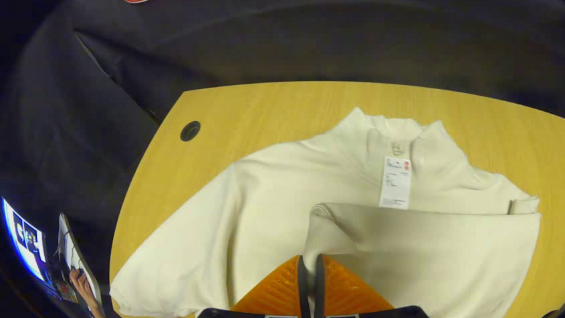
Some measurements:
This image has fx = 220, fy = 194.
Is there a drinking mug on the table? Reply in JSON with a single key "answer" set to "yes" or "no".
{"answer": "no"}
Distance of the paper tag at (x=396, y=182) from the lens? Spell it out.
Ten inches
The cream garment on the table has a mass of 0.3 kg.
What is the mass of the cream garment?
0.3 kg
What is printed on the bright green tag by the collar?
The tag is white, not green.
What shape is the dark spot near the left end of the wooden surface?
Round
